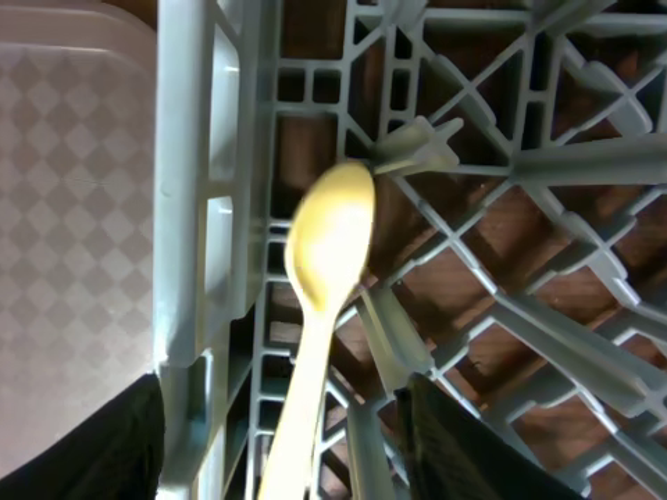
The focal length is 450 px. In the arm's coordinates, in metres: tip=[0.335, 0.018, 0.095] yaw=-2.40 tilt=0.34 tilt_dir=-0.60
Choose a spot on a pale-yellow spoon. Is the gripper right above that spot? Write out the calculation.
Pale-yellow spoon: at (324, 271)
Going straight down, the gripper lands at: (295, 307)
Error right in the picture ≈ 0.011 m
Error up in the picture ≈ 0.021 m
Picture right, in the arm's axes = (cos(yaw), sin(yaw)) = (cos(-2.40), sin(-2.40)) = (-0.737, -0.675)
Picture up, in the arm's axes = (-sin(yaw), cos(yaw)) = (0.675, -0.737)
Move = error right * picture right + error up * picture up = 0.011 * (-0.737, -0.675) + 0.021 * (0.675, -0.737) = (0.006, -0.023) m
Target = tip + move = (0.335, 0.018) + (0.006, -0.023) = (0.341, -0.005) m
Distance to move = sqrt(0.006^2 + (-0.023)^2) = 0.024 m
Lined up (within 0.02 m)? 0.024 >= 0.02, so no
